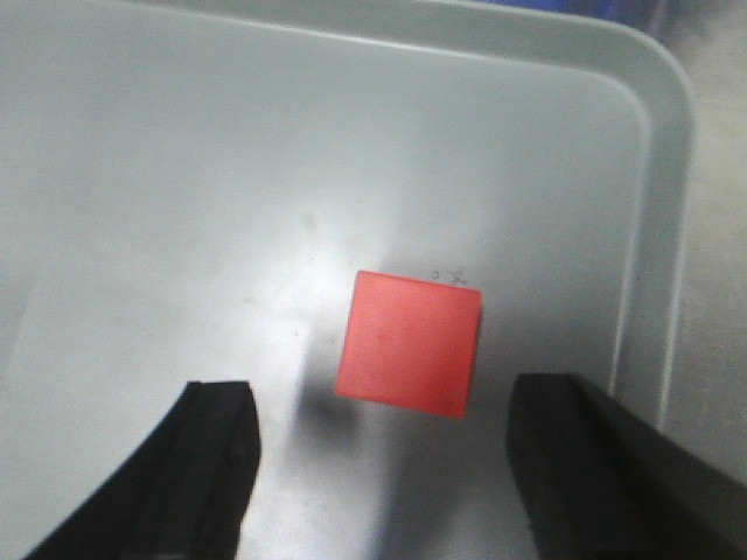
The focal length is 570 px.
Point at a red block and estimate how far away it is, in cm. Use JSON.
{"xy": [409, 355], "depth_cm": 15.1}
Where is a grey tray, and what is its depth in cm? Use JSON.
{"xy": [208, 166], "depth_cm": 20.9}
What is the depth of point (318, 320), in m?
0.20
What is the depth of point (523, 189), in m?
0.20
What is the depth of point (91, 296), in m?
0.21
